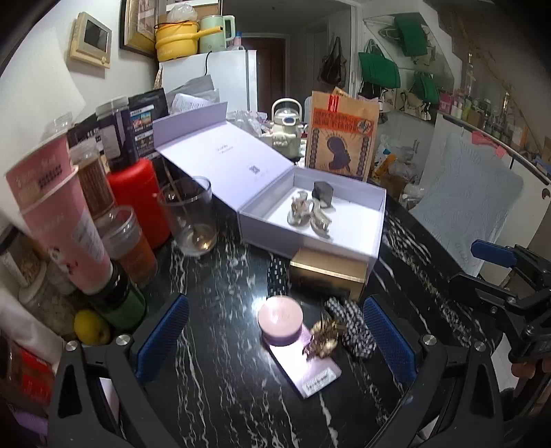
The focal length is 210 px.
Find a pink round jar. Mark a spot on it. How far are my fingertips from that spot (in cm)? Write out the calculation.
Where the fingertips would meet: at (274, 288), depth ≈ 13.1 cm
Pink round jar: at (280, 321), depth ≈ 21.4 cm
Forward = object depth - fingertip depth = 21.4 - 13.1 = 8.3 cm
Right of the fingertips ≈ 0.6 cm
Down from the fingertips ≈ 6.0 cm
Total distance = √(forward² + right² + down²) = √(8.3² + 0.6² + 6.0²) = 10.3 cm
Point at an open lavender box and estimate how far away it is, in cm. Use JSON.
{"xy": [373, 221], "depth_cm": 40.6}
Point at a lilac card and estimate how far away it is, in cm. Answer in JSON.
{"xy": [309, 374], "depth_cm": 18.5}
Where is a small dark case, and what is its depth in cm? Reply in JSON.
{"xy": [323, 195], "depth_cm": 42.1}
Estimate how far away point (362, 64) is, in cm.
133.6
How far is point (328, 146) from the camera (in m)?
0.43
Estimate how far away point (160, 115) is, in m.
0.34
